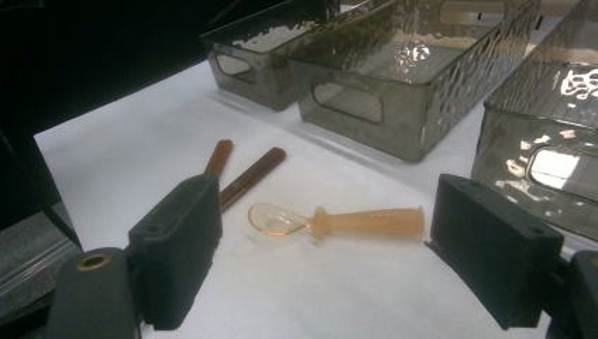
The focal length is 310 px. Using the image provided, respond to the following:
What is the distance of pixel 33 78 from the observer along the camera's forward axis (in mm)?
860

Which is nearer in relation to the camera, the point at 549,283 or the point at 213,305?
the point at 549,283

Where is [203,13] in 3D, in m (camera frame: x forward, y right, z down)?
(1.013, -0.313, -0.523)

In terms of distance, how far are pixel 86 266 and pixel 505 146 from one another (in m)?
0.223

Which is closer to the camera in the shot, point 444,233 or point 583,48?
point 444,233

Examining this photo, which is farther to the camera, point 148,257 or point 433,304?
point 433,304

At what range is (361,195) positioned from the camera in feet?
0.843

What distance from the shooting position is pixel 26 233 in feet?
4.142

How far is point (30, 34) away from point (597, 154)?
114.3 cm

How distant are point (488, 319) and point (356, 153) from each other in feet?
0.560

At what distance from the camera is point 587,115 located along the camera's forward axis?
283 millimetres

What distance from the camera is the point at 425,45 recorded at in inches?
17.85

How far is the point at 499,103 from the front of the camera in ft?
0.703

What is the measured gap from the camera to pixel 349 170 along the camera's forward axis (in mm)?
283

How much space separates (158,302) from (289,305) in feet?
0.483

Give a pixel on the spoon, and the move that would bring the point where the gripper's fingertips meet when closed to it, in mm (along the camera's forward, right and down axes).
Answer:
(339, 221), offset (117, 22, 29)

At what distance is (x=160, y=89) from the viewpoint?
0.509 meters

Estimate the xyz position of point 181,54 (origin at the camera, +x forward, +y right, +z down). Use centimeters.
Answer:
(103.3, -39.5, -39.4)
